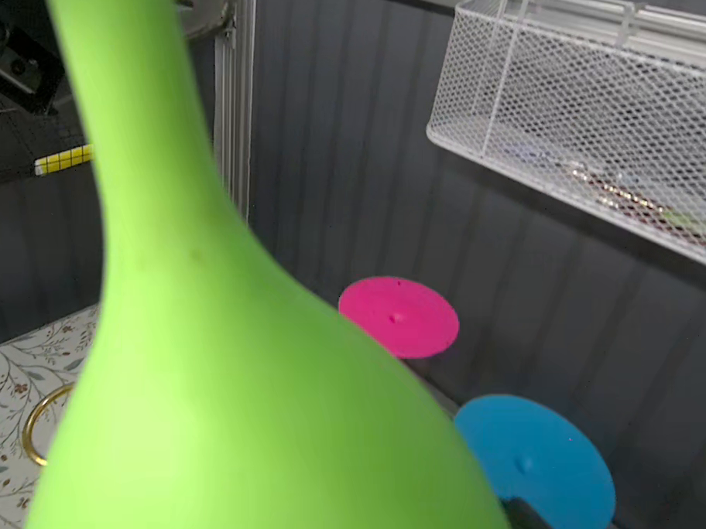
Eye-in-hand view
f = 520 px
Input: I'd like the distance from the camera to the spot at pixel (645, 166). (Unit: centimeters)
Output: Approx. 41.0 cm
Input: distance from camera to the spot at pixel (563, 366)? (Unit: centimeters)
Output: Approx. 62.0 cm
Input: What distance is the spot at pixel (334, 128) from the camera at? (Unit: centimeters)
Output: Approx. 72.8 cm
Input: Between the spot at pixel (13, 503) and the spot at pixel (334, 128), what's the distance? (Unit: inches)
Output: Approx. 22.2 in
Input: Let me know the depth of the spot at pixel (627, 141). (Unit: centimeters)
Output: Approx. 40.6 cm
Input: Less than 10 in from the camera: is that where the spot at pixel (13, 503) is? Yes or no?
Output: No
